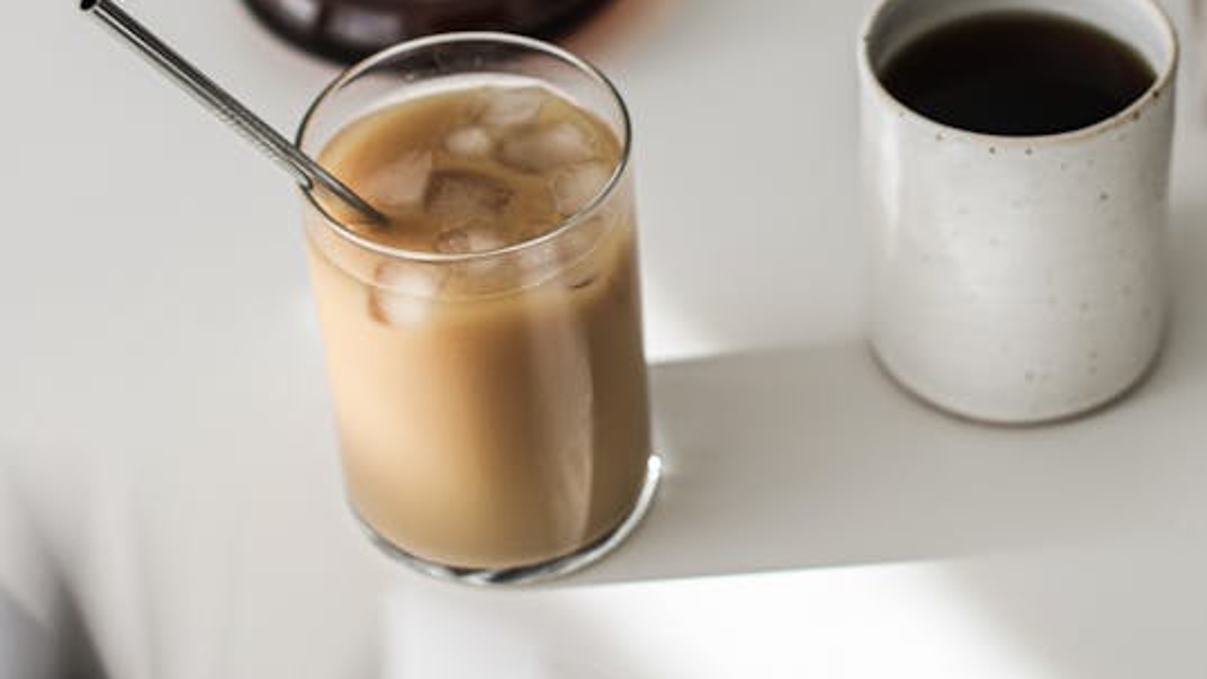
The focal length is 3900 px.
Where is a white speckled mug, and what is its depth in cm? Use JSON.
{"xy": [1017, 196], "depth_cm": 91.8}
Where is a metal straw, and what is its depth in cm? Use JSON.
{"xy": [223, 104], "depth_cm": 89.1}
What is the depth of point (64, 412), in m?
0.994
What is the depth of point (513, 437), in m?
0.909
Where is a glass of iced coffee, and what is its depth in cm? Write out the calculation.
Location: (484, 306)
Edges: (452, 34), (513, 576)
Size in pixels = √((513 − 452)² + (576 − 34)²) = 545 px
Actual size ≈ 12.8 cm
Depth = focal length × actual size ÷ size in pixels = 3900 × 12.8 ÷ 545 = 91.6 cm
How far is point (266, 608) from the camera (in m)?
0.940
